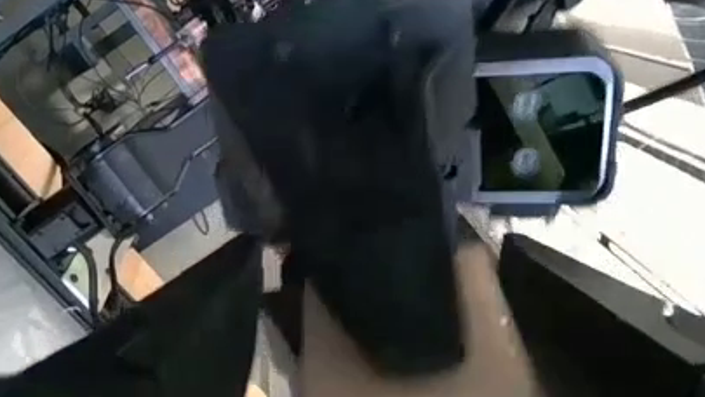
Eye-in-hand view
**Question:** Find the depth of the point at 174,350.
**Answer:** 63 mm

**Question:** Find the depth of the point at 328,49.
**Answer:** 111 mm

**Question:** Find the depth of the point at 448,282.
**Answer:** 86 mm

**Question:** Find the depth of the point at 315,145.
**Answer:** 105 mm

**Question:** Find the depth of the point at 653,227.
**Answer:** 3171 mm

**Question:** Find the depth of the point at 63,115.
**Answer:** 2199 mm

